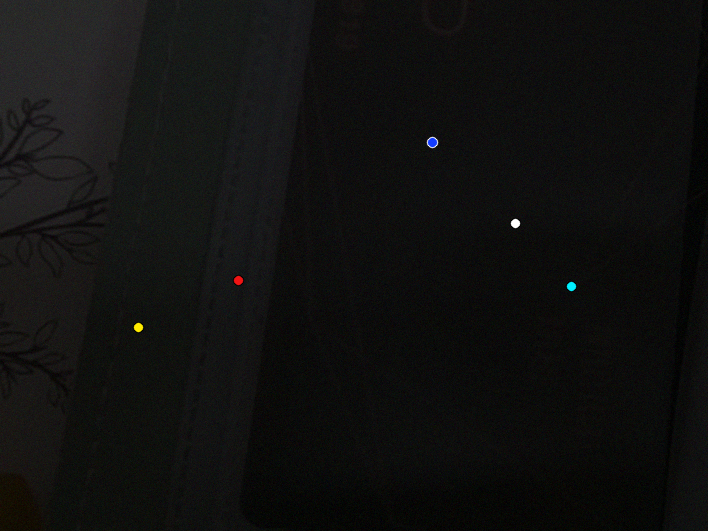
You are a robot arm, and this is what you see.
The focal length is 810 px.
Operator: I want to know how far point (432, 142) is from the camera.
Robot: approx. 9.6 centimetres
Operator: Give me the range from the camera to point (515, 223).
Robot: approx. 9.6 centimetres
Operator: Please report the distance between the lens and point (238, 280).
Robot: approx. 9.5 centimetres
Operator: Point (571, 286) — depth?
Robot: approx. 9.6 centimetres
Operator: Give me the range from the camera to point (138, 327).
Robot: approx. 9.5 centimetres
